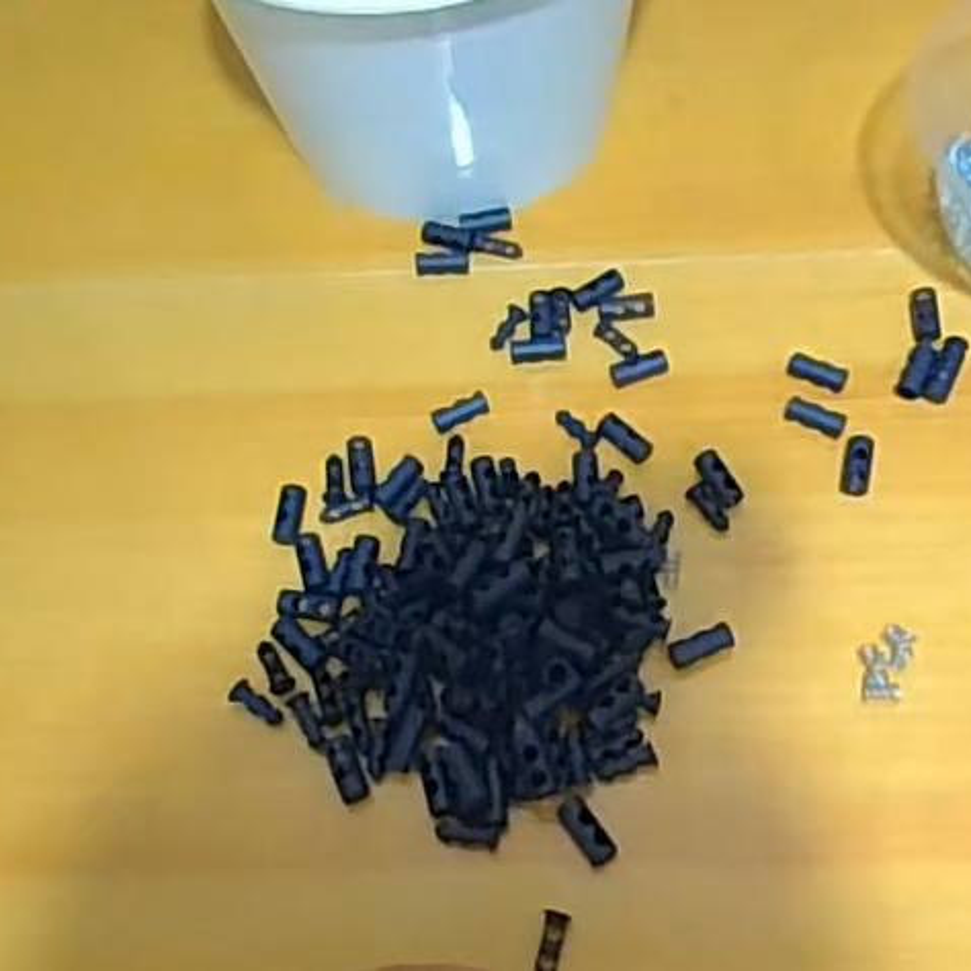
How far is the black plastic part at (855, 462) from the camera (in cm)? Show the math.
Edges: (862, 434), (853, 497)
Actual size: about 1.9 cm
Size in the image = sqrt((862 - 853)^2 + (497 - 434)^2) = 64 px
Focal length: about 1270 px
Depth = focal length * actual size / size in the image = 1270 * 1.9 / 64 = 37.7 cm
